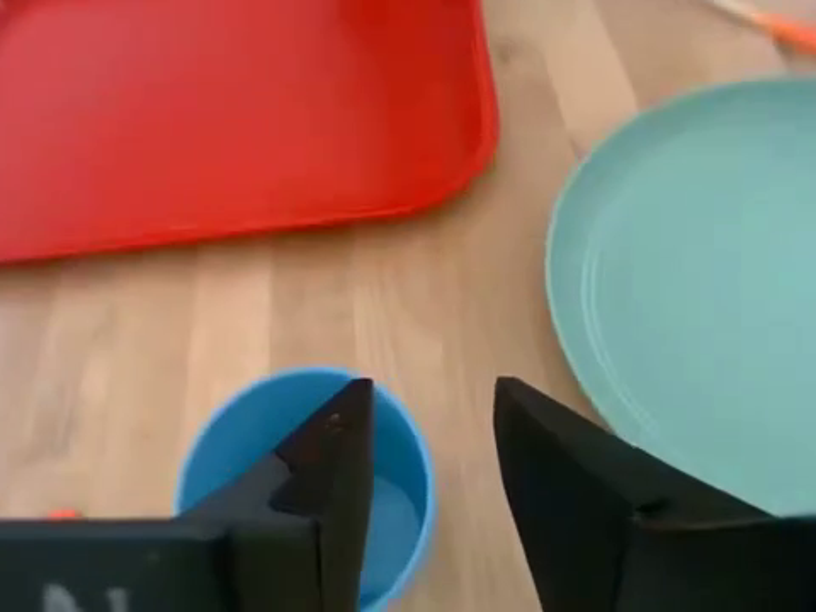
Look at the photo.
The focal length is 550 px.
gap fingertips the tray seen at [169, 118]: 378 mm.
